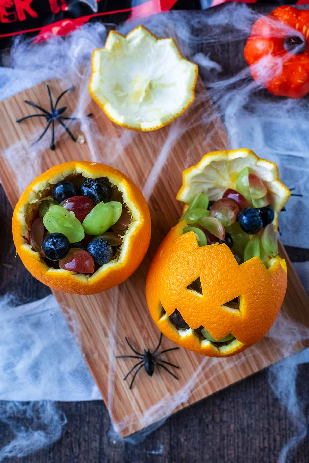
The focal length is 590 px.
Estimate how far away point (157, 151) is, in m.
0.417
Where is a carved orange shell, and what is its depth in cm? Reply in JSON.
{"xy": [215, 294], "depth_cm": 34.0}
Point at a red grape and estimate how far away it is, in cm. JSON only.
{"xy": [37, 234], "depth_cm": 35.0}
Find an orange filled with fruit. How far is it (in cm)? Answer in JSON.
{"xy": [221, 256], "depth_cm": 34.2}
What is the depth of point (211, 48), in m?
0.448
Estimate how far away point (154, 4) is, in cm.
44.2
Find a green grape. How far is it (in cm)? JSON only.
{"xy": [63, 223], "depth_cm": 33.6}
